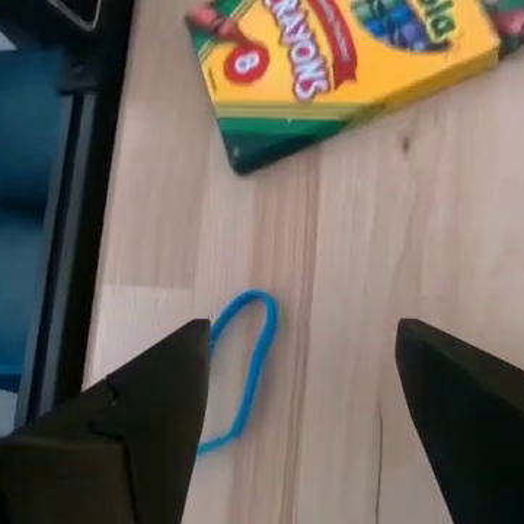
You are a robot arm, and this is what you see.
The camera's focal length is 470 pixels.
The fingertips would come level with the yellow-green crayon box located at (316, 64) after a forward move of 85 mm.
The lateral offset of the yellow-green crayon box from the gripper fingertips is 8 mm to the right.
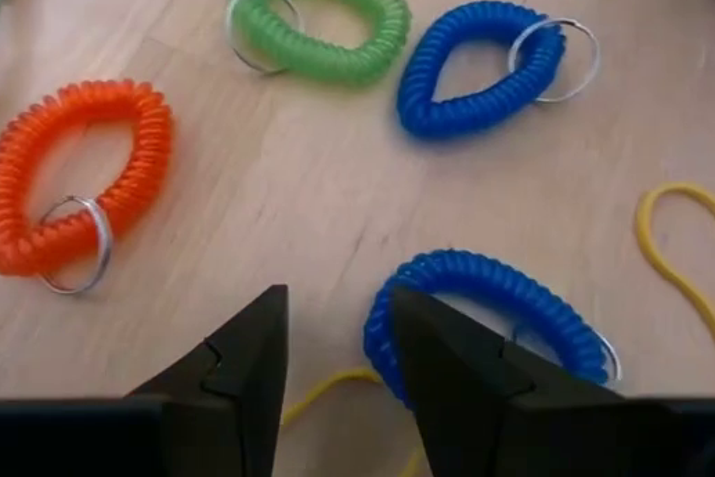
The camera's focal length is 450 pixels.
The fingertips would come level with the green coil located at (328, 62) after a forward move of 43 mm.
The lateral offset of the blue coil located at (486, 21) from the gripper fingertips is 46 mm to the right.
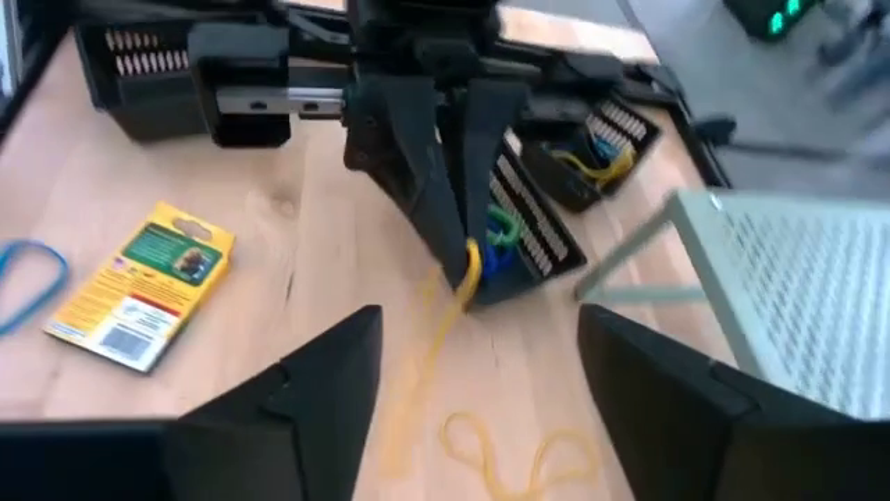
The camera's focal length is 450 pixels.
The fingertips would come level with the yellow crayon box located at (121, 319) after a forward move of 171 mm.
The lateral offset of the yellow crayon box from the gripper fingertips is 228 mm to the left.
